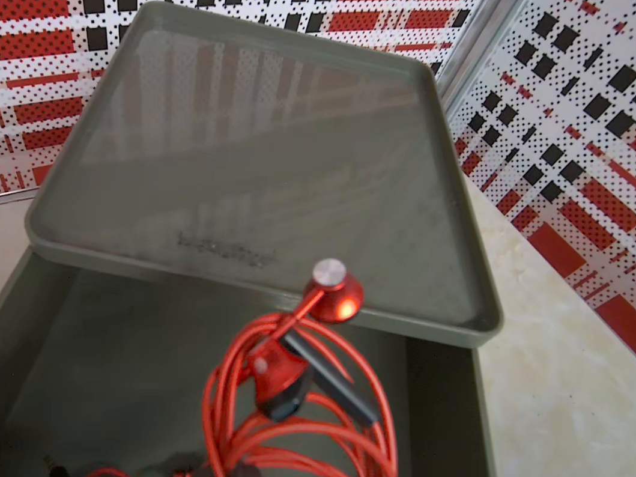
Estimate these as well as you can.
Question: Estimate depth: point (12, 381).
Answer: About 14.1 cm from the camera.

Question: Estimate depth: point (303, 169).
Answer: About 21.4 cm from the camera.

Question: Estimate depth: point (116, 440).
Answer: About 15.5 cm from the camera.

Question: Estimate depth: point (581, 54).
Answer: About 56.9 cm from the camera.

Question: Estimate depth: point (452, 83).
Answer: About 68.3 cm from the camera.

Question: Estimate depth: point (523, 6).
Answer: About 60.6 cm from the camera.

